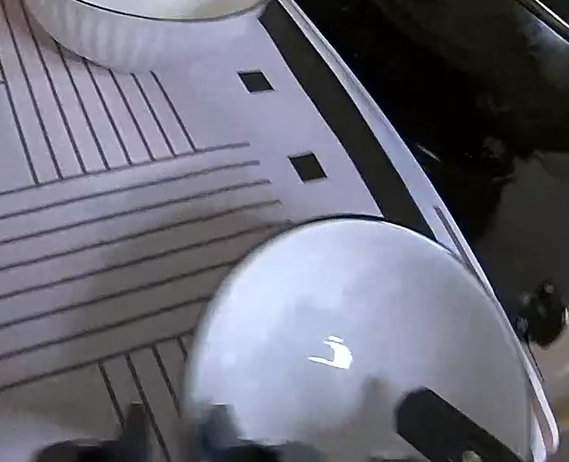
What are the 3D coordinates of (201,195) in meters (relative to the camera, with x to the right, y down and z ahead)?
(-0.036, -0.016, 0.241)

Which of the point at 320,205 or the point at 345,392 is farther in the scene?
the point at 320,205

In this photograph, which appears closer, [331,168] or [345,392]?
[345,392]

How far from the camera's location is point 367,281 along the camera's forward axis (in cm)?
19.4

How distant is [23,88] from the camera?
0.776 feet

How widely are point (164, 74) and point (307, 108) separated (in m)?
0.079

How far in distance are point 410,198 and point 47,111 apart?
18.9 cm

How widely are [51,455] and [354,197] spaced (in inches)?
8.45

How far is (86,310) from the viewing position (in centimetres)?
19.2

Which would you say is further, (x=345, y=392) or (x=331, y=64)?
(x=331, y=64)

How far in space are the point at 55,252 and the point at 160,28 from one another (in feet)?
0.340

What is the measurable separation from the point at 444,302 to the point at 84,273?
13.7 centimetres

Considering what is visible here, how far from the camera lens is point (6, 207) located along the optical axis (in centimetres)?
20.1

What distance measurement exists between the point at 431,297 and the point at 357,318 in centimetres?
3.0

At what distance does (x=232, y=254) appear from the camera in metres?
0.230

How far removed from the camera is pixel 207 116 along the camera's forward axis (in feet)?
0.878

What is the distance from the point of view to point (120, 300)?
0.657 ft

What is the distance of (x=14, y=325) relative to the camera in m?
0.178

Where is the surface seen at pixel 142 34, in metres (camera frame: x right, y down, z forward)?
(-0.057, -0.086, 0.220)

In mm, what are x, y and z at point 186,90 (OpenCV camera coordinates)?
(-48, -73, 272)

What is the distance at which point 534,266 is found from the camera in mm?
349
